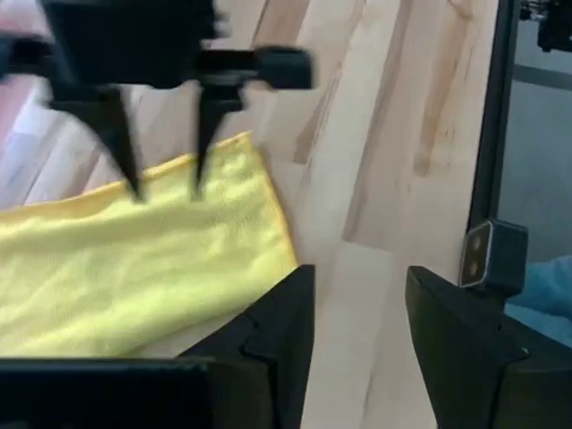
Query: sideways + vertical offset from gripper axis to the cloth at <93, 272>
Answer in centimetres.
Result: left: 19.9 cm; down: 8.8 cm
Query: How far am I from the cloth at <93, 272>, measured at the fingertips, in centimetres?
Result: 27.6 cm
